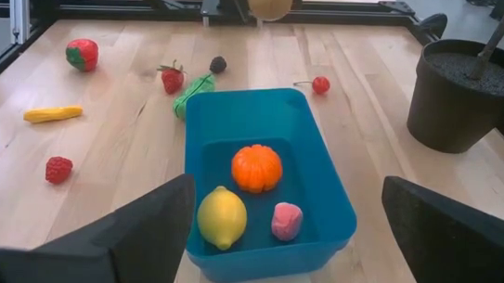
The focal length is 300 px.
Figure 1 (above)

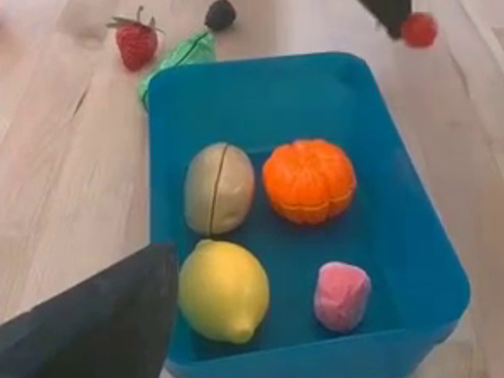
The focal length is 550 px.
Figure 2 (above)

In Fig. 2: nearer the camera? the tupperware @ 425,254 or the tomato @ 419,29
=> The tupperware
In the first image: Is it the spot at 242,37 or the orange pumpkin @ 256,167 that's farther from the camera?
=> The spot at 242,37
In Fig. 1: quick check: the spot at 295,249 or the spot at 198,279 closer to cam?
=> The spot at 295,249
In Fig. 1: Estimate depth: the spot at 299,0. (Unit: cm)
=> About 24.3 cm
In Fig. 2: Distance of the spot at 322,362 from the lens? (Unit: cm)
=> About 21.4 cm
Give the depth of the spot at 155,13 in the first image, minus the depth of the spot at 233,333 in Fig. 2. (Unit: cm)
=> 37.1 cm
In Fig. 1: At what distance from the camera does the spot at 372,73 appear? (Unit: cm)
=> About 50.2 cm
